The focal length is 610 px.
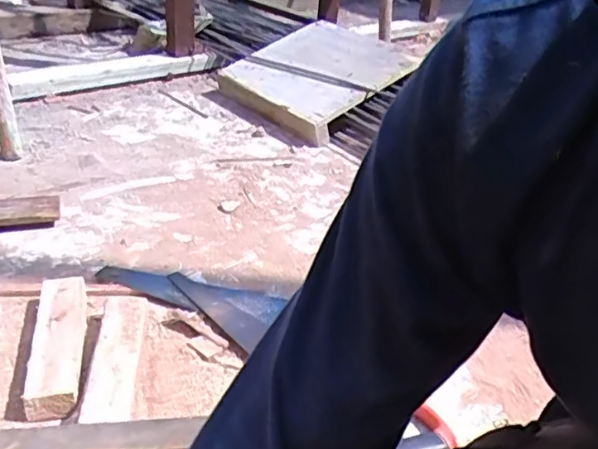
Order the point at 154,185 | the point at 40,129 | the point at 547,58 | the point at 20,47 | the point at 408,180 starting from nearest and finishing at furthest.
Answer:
the point at 547,58
the point at 408,180
the point at 154,185
the point at 40,129
the point at 20,47

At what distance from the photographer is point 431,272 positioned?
282 mm

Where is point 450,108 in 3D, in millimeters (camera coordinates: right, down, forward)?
(63, -48, 255)

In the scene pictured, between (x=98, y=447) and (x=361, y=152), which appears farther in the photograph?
(x=361, y=152)

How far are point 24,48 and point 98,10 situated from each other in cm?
30.7

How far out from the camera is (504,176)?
0.24 m

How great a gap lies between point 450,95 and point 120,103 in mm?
1543

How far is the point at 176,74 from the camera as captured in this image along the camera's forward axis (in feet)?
6.19

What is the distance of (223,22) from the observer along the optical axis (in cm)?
216.6

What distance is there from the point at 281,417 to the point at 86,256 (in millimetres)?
818

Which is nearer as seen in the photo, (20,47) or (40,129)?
(40,129)

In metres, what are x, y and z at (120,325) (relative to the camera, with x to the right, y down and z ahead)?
(-0.242, 0.138, 0.833)

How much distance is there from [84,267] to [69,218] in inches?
6.63

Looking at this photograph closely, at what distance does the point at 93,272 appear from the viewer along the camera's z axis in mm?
997

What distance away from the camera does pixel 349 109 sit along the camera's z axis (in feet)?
5.11

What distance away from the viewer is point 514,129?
242 millimetres

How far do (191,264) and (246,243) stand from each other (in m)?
0.12

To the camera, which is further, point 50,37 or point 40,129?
point 50,37

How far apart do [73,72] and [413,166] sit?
68.63 inches

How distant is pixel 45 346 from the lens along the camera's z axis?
76.2 centimetres

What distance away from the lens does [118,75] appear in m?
1.82

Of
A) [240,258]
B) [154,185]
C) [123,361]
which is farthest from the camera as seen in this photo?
[154,185]

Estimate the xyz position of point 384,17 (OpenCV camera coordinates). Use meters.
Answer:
(0.275, -0.664, 1.971)
